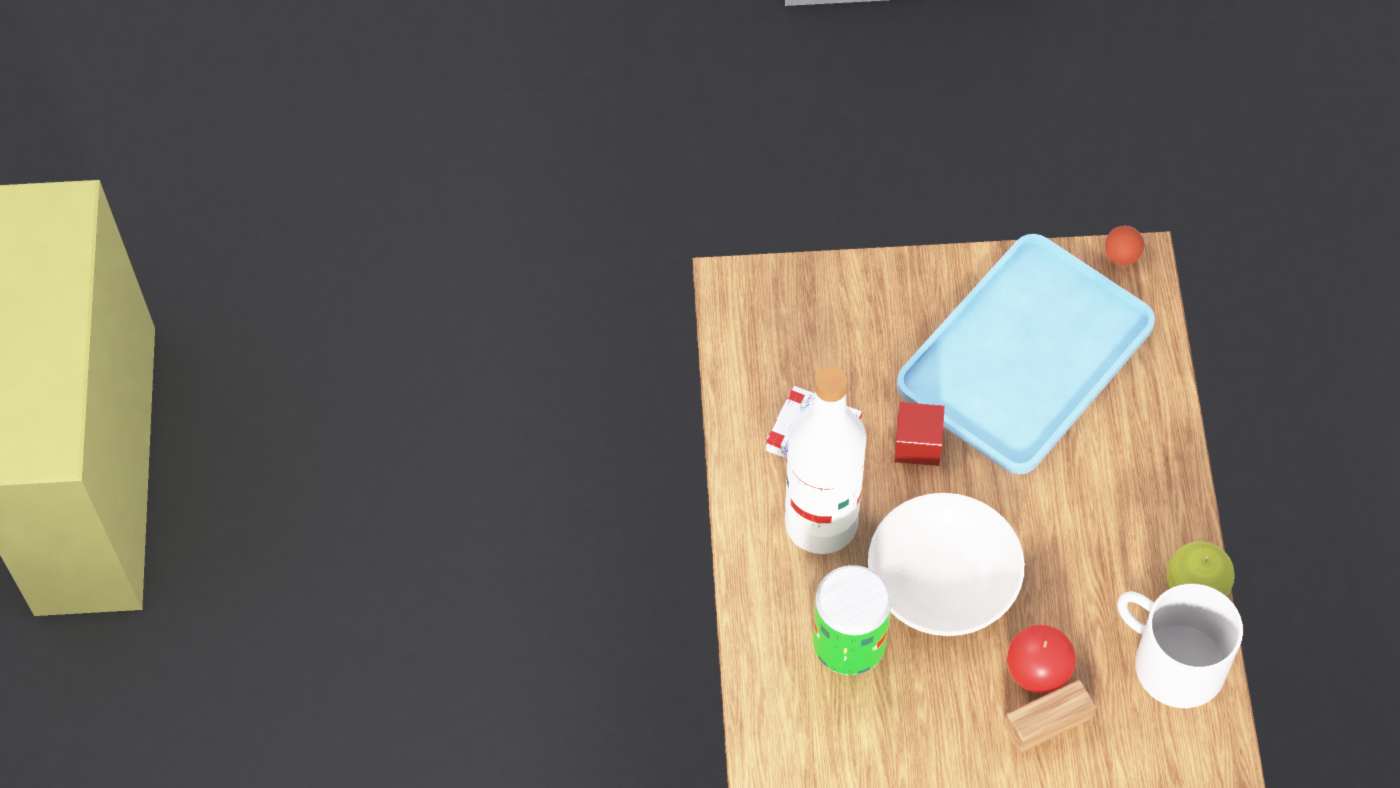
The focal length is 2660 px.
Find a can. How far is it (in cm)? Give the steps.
Position in the image: (851, 620)
Edges: (815, 616), (888, 623)
Apparent span = √((888 − 815)² + (623 − 616)²) = 73 px
True span ≈ 7.1 cm
Distance = focal length × true span ÷ apparent span = 2660 × 7.1 ÷ 73 = 258.7 cm
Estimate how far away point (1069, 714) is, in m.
2.621
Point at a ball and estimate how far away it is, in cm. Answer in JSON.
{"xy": [1124, 245], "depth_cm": 287.7}
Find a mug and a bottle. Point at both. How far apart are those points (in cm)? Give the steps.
Mug: at (1184, 643), depth ≈ 269.1 cm
Bottle: at (825, 468), depth ≈ 258.2 cm
Difference in the image plane ≈ 41.0 cm
Depth difference = 269.1 − 258.2 = 10.9 cm
Total distance = √(difference in the image plane² + depth difference²) = √(41.0² + 10.9²) = 42.4 cm
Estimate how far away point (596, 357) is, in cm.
393.7
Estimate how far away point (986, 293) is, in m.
2.892
